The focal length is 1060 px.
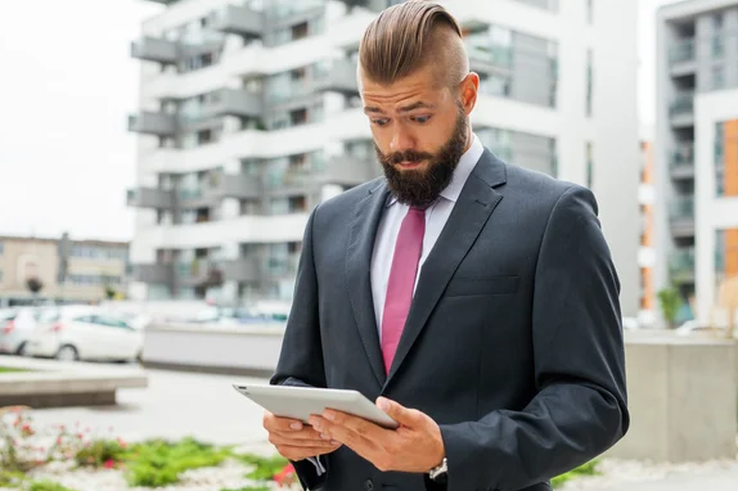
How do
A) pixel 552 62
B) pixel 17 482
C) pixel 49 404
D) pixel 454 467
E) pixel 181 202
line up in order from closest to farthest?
pixel 454 467 → pixel 17 482 → pixel 49 404 → pixel 552 62 → pixel 181 202

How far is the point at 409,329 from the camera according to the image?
2.02 metres

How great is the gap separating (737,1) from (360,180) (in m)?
21.6

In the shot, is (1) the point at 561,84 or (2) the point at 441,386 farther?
(1) the point at 561,84

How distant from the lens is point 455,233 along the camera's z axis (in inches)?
82.3

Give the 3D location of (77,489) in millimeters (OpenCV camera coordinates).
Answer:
(-2139, 1790, 7788)

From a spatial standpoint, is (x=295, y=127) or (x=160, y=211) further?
(x=160, y=211)

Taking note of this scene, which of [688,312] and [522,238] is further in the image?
[688,312]

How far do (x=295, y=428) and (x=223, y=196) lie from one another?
5299 centimetres

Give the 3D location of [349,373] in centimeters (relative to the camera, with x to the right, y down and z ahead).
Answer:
(-4, 26, 214)

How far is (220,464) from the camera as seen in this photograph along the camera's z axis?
8.91 metres

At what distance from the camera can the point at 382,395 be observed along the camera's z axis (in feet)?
6.75

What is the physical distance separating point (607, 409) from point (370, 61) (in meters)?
0.80

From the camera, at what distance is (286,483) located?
6762 mm

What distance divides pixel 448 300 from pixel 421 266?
4.0 inches

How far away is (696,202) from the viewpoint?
52.4m

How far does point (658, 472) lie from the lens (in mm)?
8919

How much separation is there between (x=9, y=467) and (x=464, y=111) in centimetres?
726

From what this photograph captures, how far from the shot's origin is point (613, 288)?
2070 mm

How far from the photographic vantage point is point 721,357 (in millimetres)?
9816

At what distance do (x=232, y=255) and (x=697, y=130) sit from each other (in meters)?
24.4

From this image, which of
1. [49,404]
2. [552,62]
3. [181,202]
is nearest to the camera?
[49,404]

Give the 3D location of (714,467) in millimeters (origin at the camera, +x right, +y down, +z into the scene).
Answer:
(3036, 1951, 9317)
